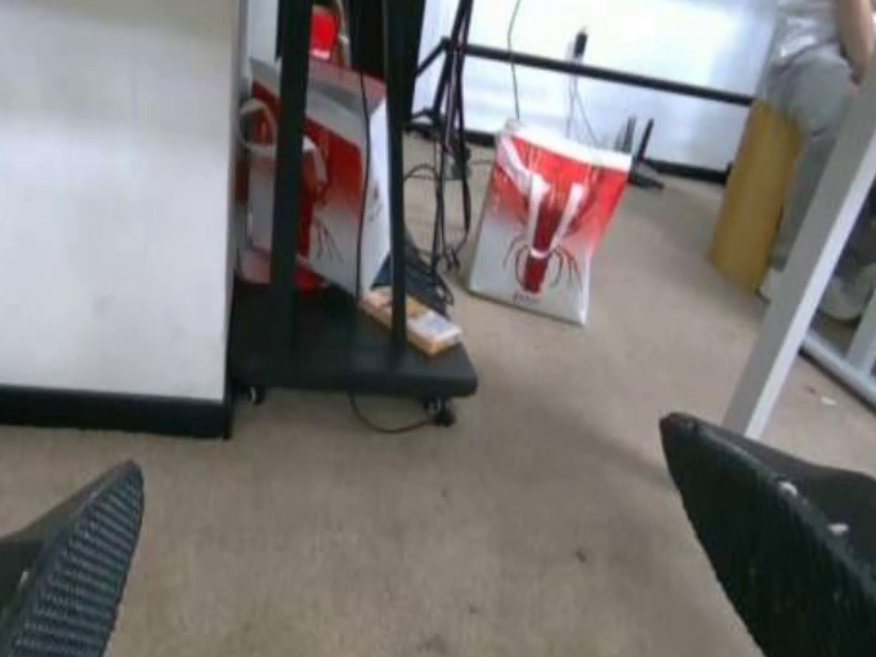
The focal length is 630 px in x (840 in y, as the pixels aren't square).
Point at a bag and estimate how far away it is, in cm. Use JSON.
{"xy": [553, 188], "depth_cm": 138.9}
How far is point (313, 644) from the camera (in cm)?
69.6
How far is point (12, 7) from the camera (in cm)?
70.1
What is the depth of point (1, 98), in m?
0.74
